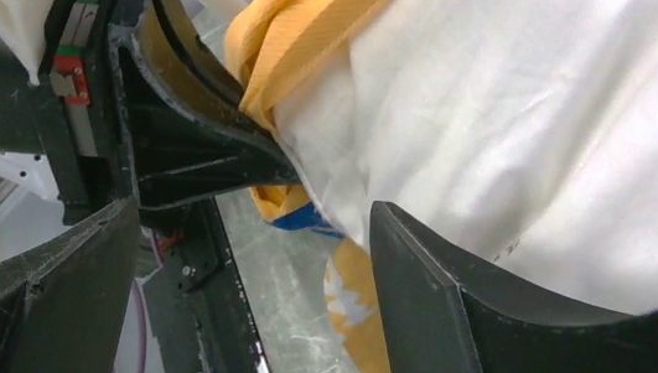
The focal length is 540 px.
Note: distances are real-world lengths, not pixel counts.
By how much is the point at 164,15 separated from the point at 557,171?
5.38 inches

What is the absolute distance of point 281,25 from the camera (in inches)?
8.24

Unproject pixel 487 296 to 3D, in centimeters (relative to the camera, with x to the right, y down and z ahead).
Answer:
(2.3, 1.6, 8.4)

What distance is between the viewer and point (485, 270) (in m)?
0.097

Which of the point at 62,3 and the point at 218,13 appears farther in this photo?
the point at 218,13

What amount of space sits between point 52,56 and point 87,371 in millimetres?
97

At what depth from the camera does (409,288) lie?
0.357ft

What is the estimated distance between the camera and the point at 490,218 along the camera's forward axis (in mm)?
163

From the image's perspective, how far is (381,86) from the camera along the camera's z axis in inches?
7.32

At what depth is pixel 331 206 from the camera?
0.208 metres

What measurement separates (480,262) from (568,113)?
0.251 ft

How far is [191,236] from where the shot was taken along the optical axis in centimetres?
57.8

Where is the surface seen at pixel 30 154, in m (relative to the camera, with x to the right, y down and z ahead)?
(-0.112, -0.012, 0.191)

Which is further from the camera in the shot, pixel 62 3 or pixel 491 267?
pixel 62 3

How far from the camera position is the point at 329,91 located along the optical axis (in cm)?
20.1

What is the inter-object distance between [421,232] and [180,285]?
49.2 centimetres

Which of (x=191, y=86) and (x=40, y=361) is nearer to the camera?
(x=40, y=361)

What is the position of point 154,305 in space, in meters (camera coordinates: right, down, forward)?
(-0.192, 0.130, 0.583)

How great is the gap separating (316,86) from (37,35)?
0.326ft

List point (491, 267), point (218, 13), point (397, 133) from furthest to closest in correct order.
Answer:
point (218, 13) → point (397, 133) → point (491, 267)

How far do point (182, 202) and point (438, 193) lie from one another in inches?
4.79

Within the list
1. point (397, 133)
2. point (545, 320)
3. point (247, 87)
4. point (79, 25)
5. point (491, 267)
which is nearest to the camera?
point (545, 320)

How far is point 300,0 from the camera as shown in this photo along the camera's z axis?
207mm
